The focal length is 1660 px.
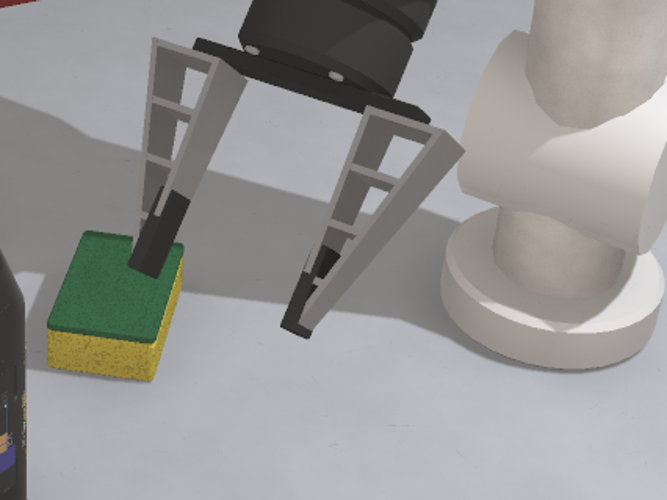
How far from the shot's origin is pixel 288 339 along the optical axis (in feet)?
3.278

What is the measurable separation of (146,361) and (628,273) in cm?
30.4

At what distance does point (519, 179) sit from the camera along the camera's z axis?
0.955 m

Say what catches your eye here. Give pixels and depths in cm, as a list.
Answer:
- sponge (113, 311): 95.0 cm

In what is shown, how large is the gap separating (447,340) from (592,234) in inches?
4.49

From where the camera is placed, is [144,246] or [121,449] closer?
[144,246]

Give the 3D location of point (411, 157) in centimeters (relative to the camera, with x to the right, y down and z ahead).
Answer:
(5.5, -6.6, 118.3)

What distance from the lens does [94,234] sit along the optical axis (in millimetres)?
1010

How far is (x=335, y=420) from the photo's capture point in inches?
37.10

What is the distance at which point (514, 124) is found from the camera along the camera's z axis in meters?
0.944

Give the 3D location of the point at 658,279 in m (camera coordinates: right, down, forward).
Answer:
(0.200, 0.018, 1.026)

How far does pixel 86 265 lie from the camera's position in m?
0.983

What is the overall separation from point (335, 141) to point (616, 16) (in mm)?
343

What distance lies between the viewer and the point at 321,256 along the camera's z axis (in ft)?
1.798

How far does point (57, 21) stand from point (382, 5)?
0.791 meters

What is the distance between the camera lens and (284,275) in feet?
3.452

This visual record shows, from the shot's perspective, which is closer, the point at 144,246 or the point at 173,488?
the point at 144,246
